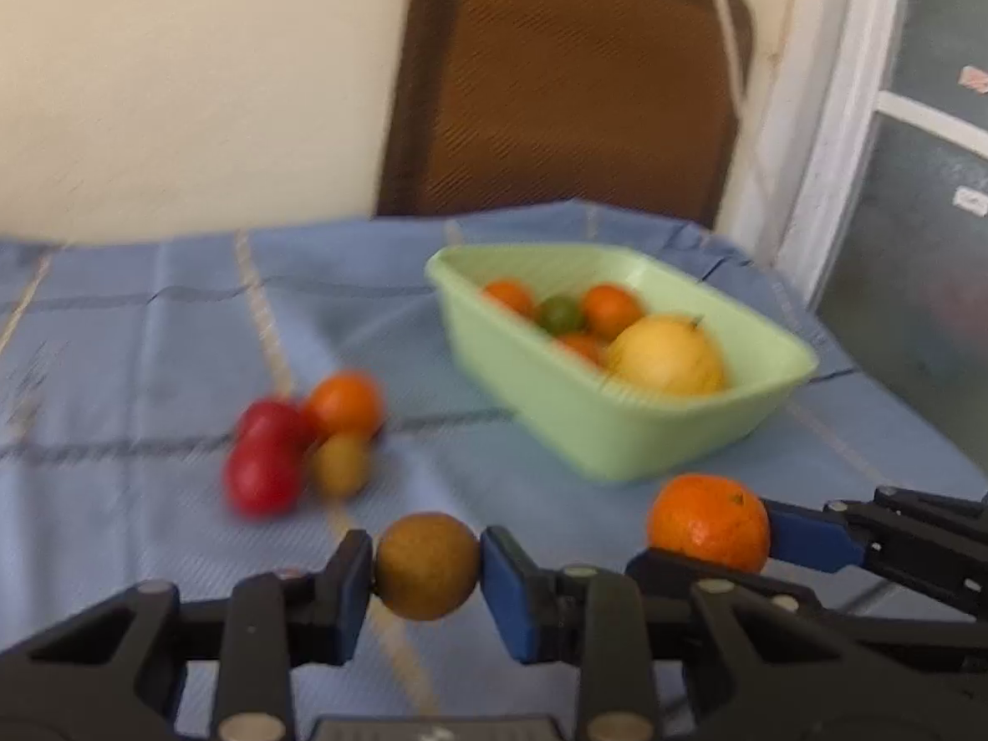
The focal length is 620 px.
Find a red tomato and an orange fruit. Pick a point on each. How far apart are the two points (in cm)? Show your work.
Red tomato: pixel (263, 482), depth ≈ 21.1 cm
Orange fruit: pixel (705, 517), depth ≈ 16.7 cm
Gap in the image plane ≈ 13.9 cm
Depth gap = 21.1 - 16.7 = 4.4 cm
Total distance = √(gap in the image plane² + depth gap²) = √(13.9² + 4.4²) = 14.6 cm
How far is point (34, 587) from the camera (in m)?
0.170
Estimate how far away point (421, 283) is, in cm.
44.8
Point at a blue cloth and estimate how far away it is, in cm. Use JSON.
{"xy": [87, 475], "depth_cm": 22.0}
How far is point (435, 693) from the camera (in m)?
0.171
